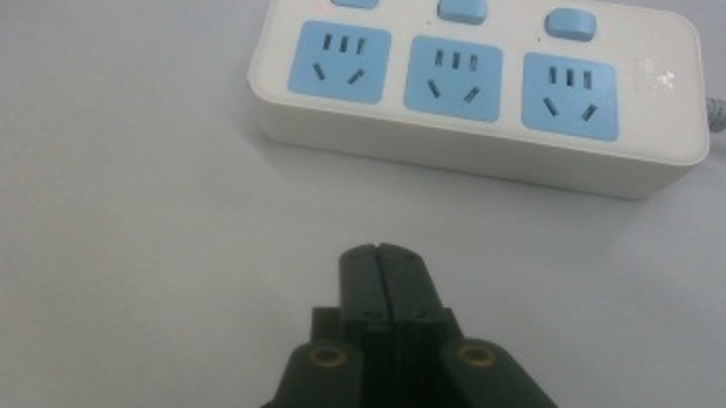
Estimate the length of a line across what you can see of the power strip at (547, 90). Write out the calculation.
Real span: about 16.5 cm
Opposite edges: (257, 49), (704, 113)
Apparent span = sqrt((704 - 257)^2 + (113 - 49)^2) = 452 px
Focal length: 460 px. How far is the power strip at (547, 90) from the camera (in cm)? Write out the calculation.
Distance = focal length * real span / apparent span = 460 * 16.5 / 452 = 16.8 cm
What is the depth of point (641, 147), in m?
0.158
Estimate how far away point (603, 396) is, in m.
0.160
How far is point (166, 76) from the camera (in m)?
0.201
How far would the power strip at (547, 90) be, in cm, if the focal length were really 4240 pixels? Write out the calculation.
Distance = focal length * real span / apparent span = 4240 * 16.5 / 452 = 154.8 cm
